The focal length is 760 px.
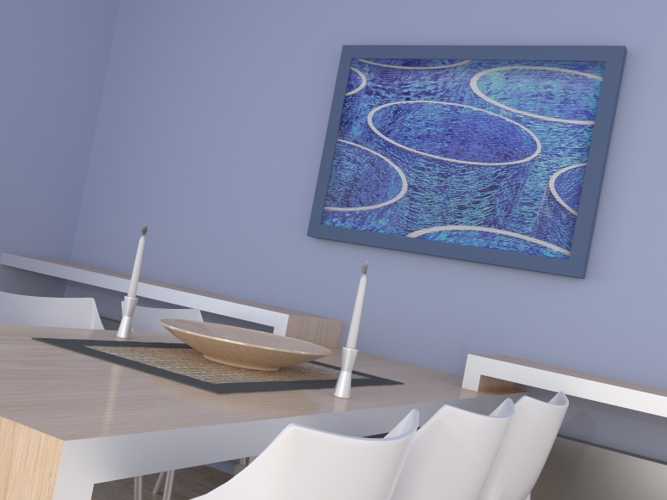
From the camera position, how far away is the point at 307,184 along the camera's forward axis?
3.66m

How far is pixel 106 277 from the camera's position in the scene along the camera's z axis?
3591 mm

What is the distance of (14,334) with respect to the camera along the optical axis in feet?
6.25

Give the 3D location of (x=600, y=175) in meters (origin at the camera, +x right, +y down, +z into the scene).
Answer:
(1.02, -0.28, 2.93)

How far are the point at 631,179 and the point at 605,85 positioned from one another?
1.23 ft

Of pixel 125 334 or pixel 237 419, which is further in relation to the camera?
pixel 125 334

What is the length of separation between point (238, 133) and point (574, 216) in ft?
5.77

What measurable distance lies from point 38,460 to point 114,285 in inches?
103

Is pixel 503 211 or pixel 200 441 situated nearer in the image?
pixel 200 441

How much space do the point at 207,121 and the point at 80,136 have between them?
837 millimetres

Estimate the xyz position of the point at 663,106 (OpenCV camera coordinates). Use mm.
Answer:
(1248, -543, 2926)

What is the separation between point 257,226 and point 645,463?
203 cm

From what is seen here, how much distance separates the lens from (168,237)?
4.04 m

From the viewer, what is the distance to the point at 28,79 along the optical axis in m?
4.00

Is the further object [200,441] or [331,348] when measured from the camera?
[331,348]

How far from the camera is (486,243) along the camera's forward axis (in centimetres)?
312

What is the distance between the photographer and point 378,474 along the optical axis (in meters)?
1.16

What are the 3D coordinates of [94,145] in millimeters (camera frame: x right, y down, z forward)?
(-1378, -598, 4407)

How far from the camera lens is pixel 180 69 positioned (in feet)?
13.6

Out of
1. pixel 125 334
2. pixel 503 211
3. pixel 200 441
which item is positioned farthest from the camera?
pixel 503 211

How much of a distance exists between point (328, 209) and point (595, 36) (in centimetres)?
132

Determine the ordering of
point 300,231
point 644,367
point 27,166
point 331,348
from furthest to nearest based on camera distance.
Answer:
point 27,166 > point 300,231 > point 331,348 > point 644,367

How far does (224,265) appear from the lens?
3.84 metres
